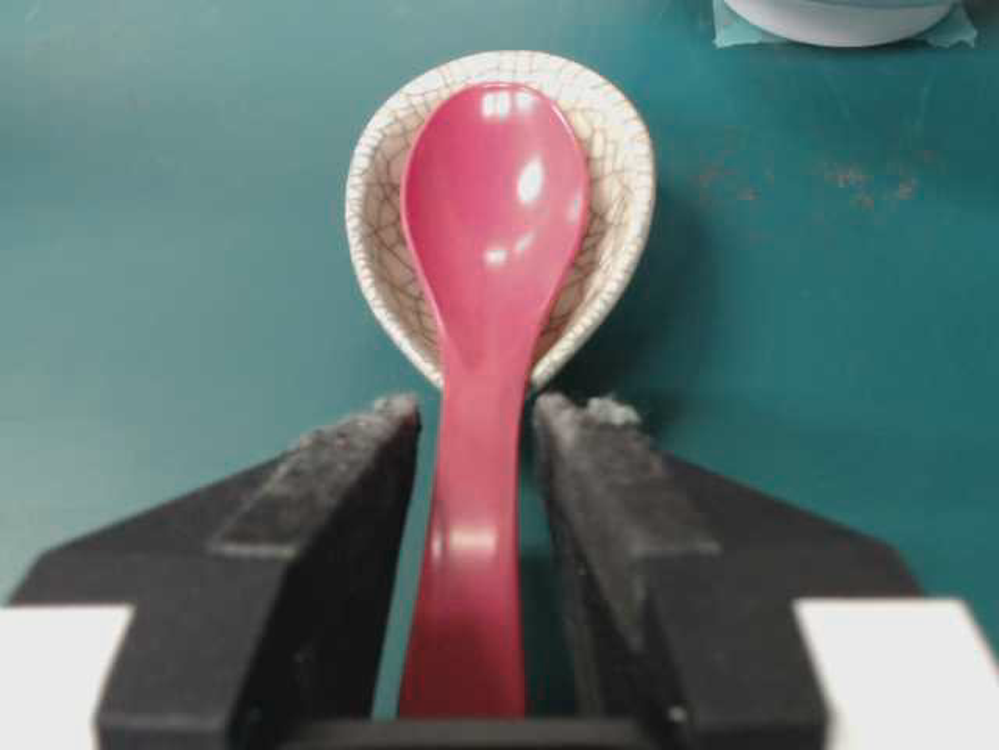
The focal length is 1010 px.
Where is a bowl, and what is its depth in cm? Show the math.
Location: (848, 27)
Edge pixels: (751, 23), (935, 23)
Size in pixels = 935 - 751 = 184 px
True size ~ 4.4 cm
Depth = focal length * true size / size in pixels = 1010 * 4.4 / 184 = 24.2 cm
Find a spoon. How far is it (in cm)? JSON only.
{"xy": [494, 180], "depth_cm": 20.3}
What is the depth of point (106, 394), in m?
0.206
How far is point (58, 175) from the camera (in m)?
0.245
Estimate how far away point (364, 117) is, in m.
0.251
